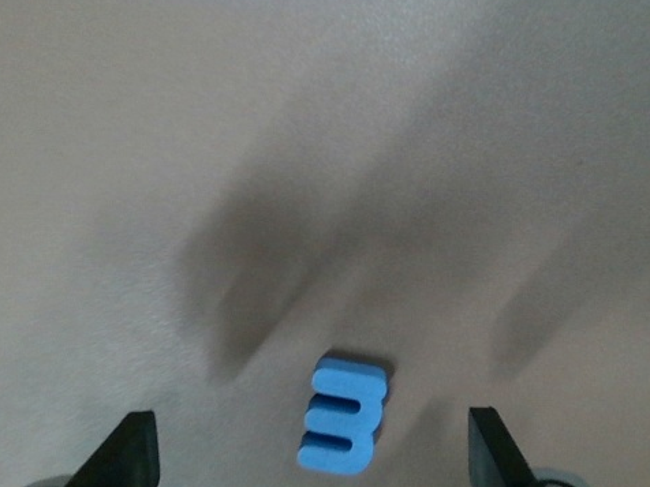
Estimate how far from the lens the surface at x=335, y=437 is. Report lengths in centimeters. Roughly 18.1 cm.
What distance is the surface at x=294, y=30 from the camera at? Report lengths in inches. 6.1 in or so.
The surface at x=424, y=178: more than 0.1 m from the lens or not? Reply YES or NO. YES
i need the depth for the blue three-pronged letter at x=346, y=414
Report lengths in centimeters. The camera is 17.3 cm from the blue three-pronged letter at x=346, y=414.
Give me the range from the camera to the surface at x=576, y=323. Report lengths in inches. Maybe 6.6 in.
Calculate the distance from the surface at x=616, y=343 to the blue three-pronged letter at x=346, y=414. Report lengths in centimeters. Approximately 9.1 cm.
